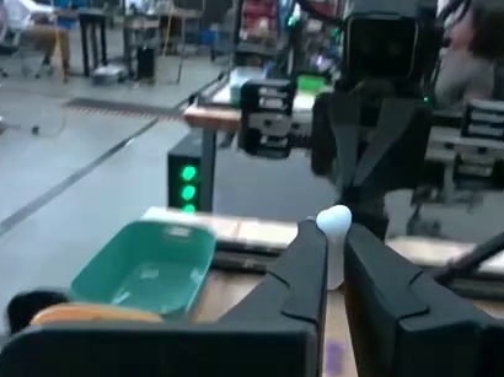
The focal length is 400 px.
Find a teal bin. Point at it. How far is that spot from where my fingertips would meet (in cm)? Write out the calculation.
Where the fingertips would meet: at (335, 244), depth ≈ 11.0 cm
Teal bin: at (144, 275), depth ≈ 61.7 cm
Forward = object depth − fingertip depth = 61.7 − 11.0 = 50.7 cm
Right of the fingertips ≈ -25.0 cm
Down from the fingertips ≈ 13.7 cm
Distance = √(forward² + right² + down²) = √(50.7² + (-25.0)² + 13.7²) = 58.2 cm
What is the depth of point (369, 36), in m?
0.253
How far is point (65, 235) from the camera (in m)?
2.154
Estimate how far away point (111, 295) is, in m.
0.558
